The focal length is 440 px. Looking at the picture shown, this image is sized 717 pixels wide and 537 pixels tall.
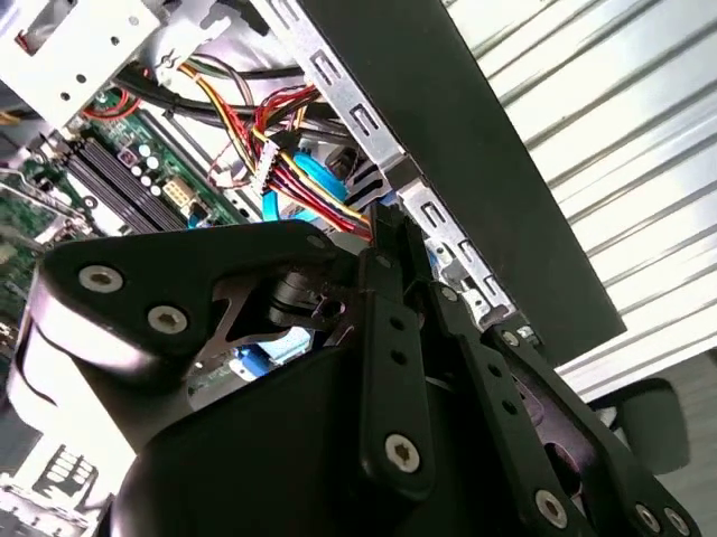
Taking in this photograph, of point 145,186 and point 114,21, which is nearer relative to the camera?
point 114,21

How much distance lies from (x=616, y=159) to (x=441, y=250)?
0.23 meters

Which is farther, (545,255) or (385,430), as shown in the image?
(545,255)

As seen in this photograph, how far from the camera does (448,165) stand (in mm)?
163

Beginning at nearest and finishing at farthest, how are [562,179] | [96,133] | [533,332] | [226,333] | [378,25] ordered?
[226,333] → [378,25] → [533,332] → [96,133] → [562,179]

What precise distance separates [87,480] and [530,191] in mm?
425

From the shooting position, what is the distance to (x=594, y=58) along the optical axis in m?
0.30

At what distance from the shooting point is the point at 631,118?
325mm

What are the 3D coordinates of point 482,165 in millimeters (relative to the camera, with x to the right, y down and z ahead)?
(46, -37, 163)

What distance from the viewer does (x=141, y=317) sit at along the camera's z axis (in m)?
0.07

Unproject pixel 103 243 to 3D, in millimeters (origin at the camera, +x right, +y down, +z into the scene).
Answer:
(-44, -4, 76)

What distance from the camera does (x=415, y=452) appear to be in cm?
6.6

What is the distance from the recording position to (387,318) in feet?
0.30

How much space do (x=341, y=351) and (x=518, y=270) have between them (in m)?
0.12

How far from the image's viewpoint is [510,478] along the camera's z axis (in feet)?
0.23

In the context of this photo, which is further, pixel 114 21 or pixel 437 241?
pixel 437 241

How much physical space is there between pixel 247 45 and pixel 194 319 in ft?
0.91

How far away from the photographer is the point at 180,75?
0.946 feet

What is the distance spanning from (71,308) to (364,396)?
0.150ft

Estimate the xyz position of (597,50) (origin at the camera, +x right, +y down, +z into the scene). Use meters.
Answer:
(0.165, -0.148, 0.301)

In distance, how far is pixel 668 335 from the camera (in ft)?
1.40

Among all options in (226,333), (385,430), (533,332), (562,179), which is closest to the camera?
(385,430)

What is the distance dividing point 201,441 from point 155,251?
3.8cm
